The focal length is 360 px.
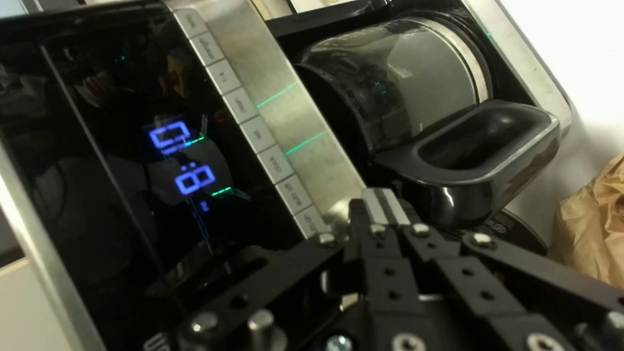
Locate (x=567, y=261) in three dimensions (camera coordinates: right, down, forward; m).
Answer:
(0.196, 0.065, 0.277)

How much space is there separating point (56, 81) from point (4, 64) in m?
0.018

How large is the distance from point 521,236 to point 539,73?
148 millimetres

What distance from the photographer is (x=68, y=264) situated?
12.5 cm

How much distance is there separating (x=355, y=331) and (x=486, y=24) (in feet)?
0.903

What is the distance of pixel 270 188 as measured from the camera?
0.157 m

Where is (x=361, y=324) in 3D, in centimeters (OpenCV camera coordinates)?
(1.2, 3.6, 8.7)

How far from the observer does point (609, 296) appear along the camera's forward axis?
0.314 ft

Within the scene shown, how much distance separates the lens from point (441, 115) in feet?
0.818

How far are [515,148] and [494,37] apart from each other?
0.359 ft

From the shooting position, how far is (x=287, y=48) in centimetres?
26.6

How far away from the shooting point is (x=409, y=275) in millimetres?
96

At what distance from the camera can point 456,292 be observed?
93 mm

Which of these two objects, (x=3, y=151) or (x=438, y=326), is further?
(x=3, y=151)

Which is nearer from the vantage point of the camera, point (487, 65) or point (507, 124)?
point (507, 124)

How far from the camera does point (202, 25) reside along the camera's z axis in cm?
17.0

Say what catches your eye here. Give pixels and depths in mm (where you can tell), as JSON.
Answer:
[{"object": "carafe handle", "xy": [487, 151]}, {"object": "round shiny button", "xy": [339, 213], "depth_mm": 164}]

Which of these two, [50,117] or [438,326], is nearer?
[438,326]
